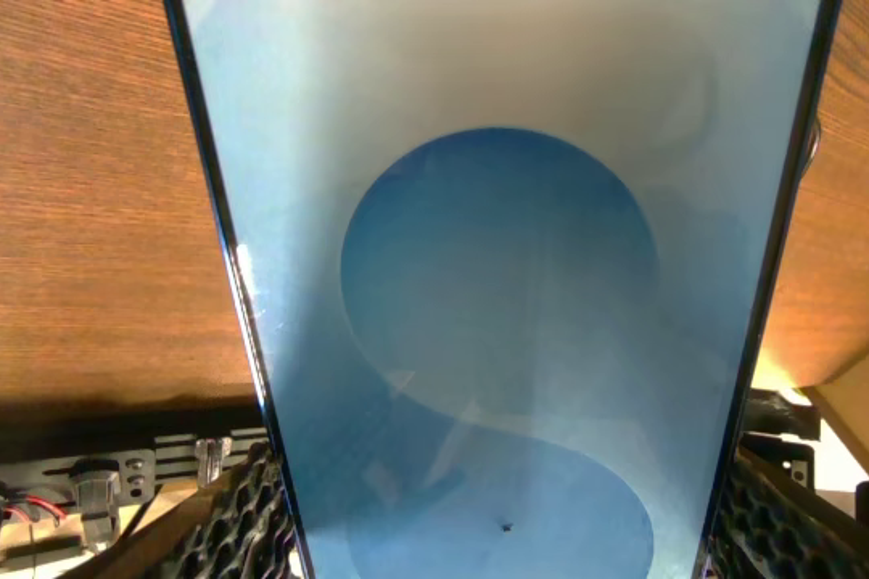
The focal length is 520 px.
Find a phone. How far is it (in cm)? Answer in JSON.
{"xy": [502, 169], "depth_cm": 6.8}
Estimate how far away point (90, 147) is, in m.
0.207
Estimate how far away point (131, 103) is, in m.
0.201
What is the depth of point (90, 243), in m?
0.235
